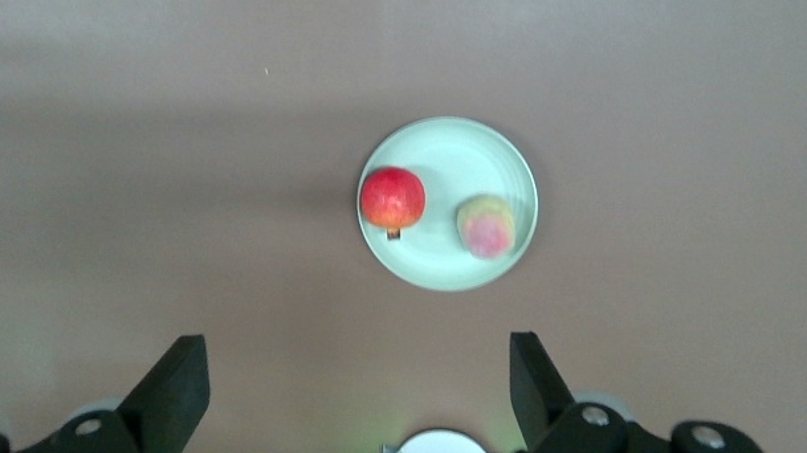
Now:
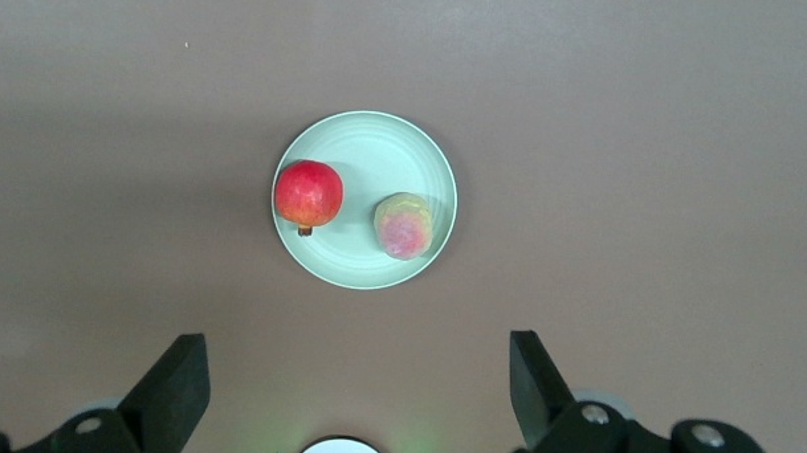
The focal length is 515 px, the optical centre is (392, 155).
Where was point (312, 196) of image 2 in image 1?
[396, 200]
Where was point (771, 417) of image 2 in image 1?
out of view
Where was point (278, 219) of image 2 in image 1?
[364, 224]
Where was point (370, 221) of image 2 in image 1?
[453, 223]
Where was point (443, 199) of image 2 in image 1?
[523, 198]
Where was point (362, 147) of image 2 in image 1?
[439, 152]
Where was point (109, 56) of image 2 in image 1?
[200, 87]
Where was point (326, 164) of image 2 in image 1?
[407, 170]
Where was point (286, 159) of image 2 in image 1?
[370, 166]
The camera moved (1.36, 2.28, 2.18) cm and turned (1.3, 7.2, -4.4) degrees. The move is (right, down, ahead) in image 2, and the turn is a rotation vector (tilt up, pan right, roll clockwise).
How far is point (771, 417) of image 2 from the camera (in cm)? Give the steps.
Same point in image 1: out of view, so can't triangulate
Estimated depth ≈ 70.4 cm
